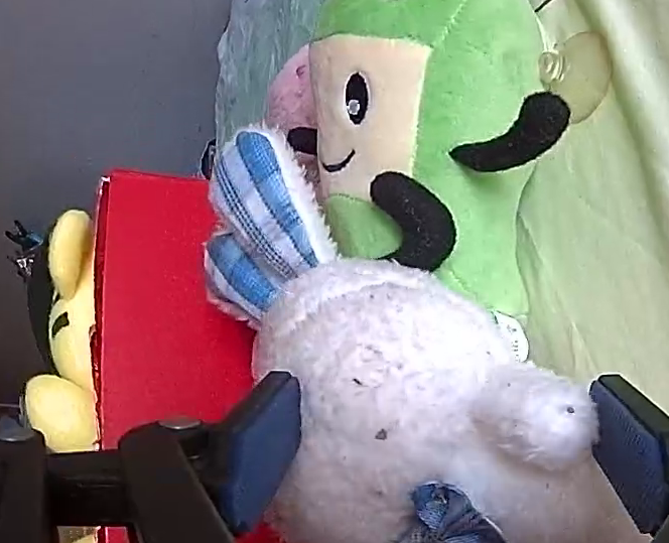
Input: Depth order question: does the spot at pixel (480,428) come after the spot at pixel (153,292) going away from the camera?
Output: Nope
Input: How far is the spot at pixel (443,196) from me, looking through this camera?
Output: 7.9 inches
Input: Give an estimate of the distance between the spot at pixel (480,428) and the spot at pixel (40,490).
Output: 3.0 inches
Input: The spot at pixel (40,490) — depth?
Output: 3.1 inches
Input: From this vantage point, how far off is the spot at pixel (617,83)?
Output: 7.7 inches
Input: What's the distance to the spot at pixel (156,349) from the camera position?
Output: 11.5 inches
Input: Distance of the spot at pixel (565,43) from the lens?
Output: 8.6 inches
